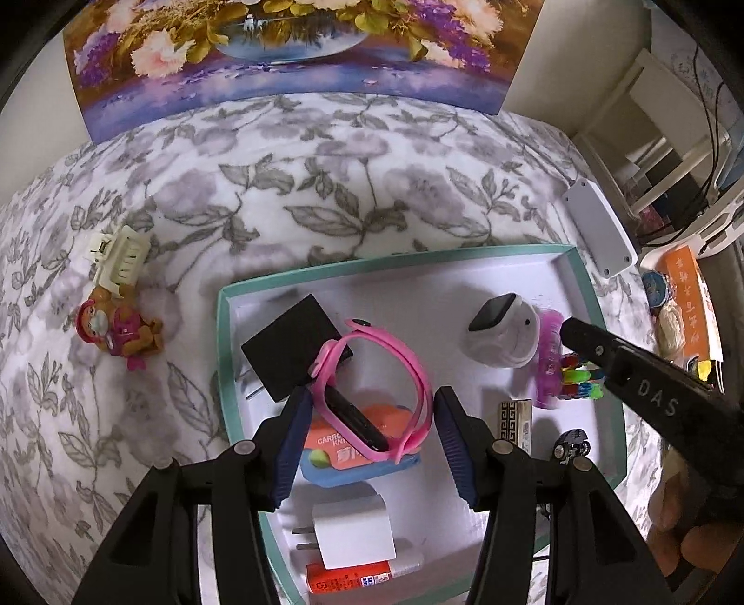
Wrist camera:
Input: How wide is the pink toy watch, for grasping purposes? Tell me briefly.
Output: I'd say 6.2 cm.
